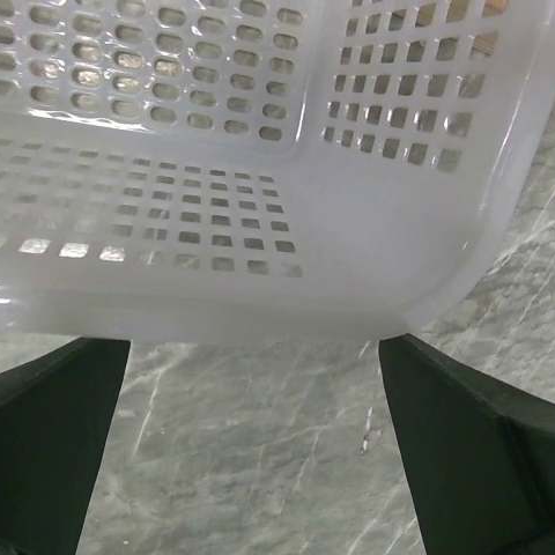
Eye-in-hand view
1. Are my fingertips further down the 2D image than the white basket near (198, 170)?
Yes.
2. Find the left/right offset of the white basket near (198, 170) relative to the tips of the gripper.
Around 0.024 m to the left.
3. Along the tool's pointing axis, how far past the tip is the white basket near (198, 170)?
Estimated 0.069 m.
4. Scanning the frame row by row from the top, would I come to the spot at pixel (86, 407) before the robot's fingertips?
No.
